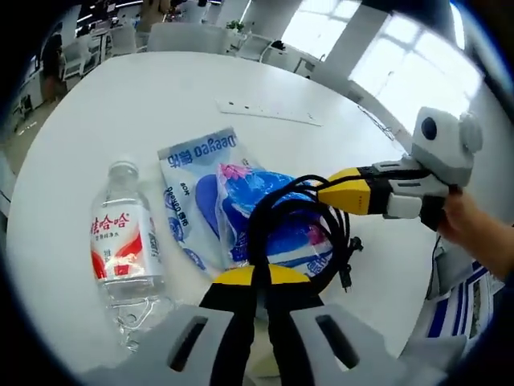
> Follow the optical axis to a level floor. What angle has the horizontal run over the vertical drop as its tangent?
Approximately 40 deg.
